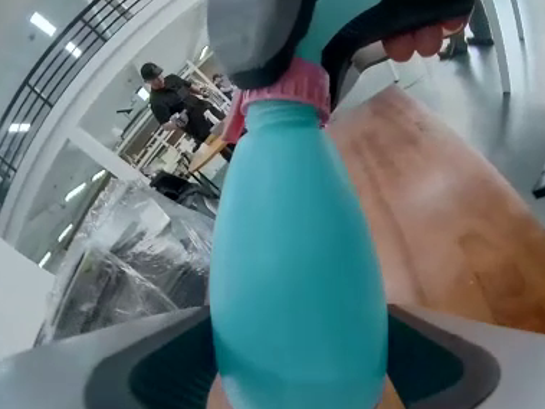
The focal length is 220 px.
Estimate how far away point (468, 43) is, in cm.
145.7
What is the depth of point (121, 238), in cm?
44.9
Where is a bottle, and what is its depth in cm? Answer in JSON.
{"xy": [296, 298], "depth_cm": 5.4}
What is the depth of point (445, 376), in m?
0.043
